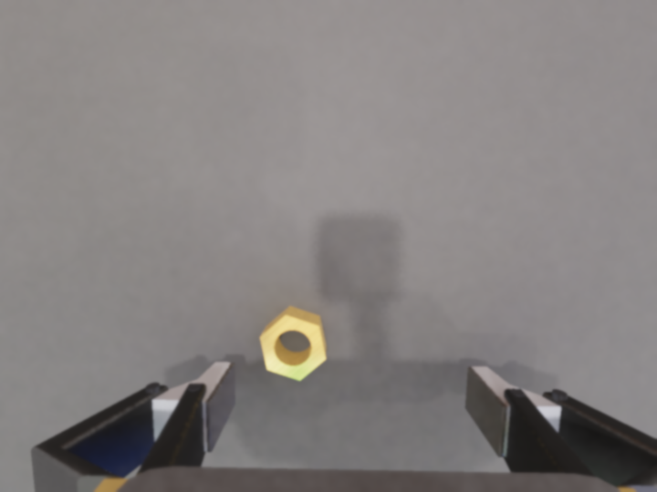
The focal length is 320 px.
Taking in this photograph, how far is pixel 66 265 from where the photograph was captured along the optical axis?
5.76 inches

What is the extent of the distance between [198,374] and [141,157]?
0.104m

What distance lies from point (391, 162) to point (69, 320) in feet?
0.548

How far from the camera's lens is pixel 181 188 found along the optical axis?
0.142 metres

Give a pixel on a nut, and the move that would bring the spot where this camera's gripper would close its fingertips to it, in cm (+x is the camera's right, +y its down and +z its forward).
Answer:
[286, 357], offset (-2.8, -1.1, 0.4)

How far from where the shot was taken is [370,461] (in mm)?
155

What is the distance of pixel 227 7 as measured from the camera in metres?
0.134

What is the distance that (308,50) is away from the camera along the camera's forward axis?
13.5cm

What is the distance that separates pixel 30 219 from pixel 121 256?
0.044 m

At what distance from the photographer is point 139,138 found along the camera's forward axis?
140 millimetres

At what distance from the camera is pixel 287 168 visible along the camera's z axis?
0.140 metres

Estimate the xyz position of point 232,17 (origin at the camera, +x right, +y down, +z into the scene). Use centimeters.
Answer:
(-4.1, -9.7, 13.4)

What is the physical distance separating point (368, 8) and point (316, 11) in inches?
0.86

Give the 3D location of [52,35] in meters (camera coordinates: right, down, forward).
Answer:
(-0.119, -0.091, 0.136)

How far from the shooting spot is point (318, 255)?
144mm
